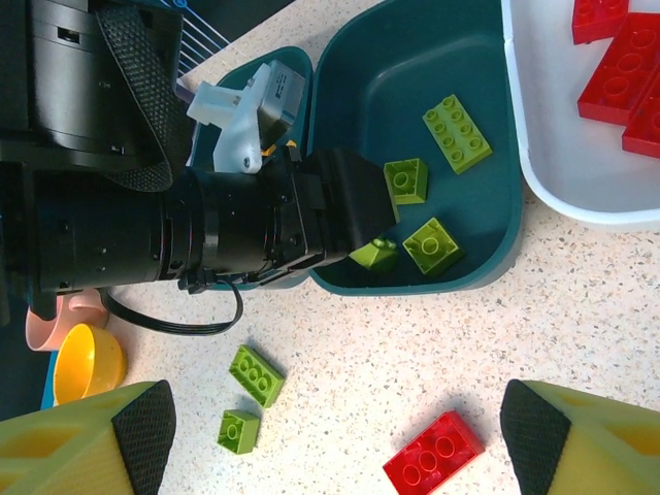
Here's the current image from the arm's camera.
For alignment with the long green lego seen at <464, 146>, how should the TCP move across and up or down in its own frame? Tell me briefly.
Shift 10.2 centimeters right and 0.6 centimeters up.

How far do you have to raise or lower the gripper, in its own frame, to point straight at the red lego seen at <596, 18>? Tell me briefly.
The red lego seen at <596, 18> is 9.4 centimeters up.

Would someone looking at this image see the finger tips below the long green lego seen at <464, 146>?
Yes.

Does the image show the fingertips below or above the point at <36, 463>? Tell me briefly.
The fingertips appear above the point at <36, 463> in the image.

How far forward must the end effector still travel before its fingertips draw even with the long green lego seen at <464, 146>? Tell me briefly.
Approx. 25.3 centimeters.

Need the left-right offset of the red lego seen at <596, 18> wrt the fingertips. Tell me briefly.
My estimate is 17.6 centimeters right.

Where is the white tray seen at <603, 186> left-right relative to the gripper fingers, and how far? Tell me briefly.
Close to 17.4 centimeters right.

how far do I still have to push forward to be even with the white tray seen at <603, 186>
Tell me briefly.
18.4 centimeters along the approach axis.

